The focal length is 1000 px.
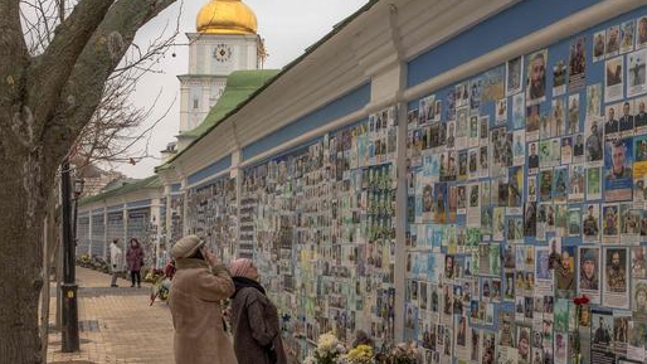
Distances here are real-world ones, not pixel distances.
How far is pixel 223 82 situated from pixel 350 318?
6766 centimetres

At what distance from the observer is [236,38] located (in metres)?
71.7

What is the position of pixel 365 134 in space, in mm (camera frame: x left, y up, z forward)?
(-362, 410, 8601)

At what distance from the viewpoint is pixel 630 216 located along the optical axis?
4456 mm

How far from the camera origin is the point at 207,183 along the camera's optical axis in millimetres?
19195

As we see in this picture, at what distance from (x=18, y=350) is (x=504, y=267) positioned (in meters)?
2.70

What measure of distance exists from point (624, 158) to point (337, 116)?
5.28m

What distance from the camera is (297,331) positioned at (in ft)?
36.6

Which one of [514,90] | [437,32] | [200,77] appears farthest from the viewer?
[200,77]

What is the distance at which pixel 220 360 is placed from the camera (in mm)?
7208

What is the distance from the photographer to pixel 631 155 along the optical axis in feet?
14.7

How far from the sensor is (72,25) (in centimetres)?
453

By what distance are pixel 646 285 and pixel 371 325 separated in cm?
411

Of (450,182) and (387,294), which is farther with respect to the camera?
(387,294)

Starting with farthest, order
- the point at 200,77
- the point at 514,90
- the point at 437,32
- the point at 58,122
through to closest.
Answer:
the point at 200,77 > the point at 437,32 > the point at 514,90 > the point at 58,122

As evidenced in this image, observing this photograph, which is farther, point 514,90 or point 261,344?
point 261,344

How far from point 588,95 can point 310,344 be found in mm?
6222

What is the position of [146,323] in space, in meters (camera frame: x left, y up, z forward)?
(3.32, -2.64, 18.67)

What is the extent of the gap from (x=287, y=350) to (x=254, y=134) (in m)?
3.58

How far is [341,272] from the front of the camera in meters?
9.29

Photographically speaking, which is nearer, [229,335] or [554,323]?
[554,323]

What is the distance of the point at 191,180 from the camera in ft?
72.8

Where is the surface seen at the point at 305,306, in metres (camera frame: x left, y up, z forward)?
(0.20, -1.35, 10.84)
